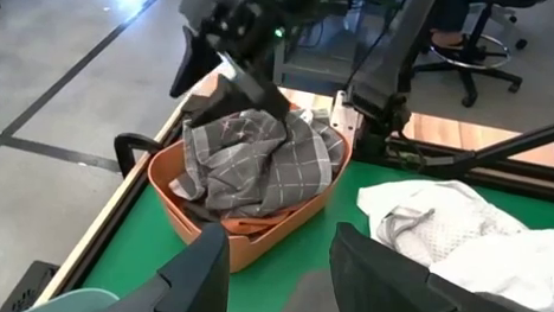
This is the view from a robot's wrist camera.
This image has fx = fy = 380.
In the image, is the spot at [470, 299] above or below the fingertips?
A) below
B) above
A

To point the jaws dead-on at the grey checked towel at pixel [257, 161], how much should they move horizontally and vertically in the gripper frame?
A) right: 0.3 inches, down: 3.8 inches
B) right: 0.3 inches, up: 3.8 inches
A

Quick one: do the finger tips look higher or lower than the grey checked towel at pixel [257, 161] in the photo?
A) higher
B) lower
B

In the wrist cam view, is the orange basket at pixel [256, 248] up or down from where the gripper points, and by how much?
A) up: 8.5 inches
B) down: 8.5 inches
B

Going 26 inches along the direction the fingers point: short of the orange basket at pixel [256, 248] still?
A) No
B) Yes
A

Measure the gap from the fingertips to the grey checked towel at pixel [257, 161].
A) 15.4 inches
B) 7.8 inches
A

